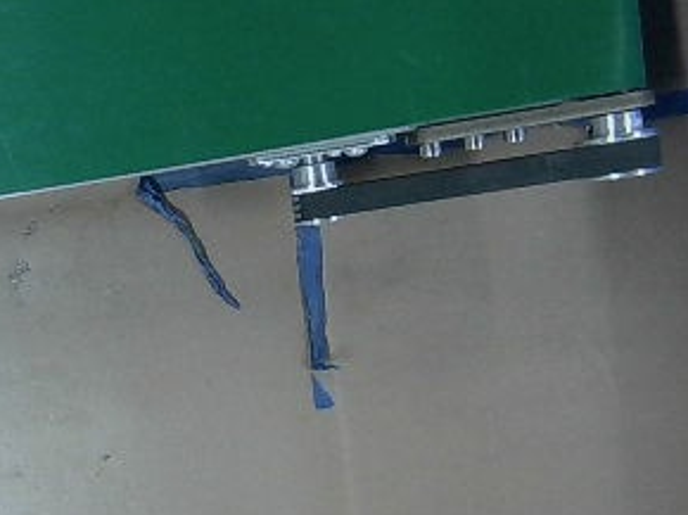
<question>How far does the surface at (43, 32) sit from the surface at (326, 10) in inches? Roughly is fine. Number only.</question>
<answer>4</answer>
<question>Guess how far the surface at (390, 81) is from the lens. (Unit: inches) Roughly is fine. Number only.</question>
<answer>15</answer>
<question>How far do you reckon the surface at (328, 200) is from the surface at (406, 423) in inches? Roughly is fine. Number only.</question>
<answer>4</answer>
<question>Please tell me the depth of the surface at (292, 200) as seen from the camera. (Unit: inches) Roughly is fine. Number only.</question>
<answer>16</answer>
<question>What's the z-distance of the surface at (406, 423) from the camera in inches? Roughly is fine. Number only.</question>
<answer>18</answer>
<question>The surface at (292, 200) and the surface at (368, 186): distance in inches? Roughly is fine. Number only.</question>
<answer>1</answer>
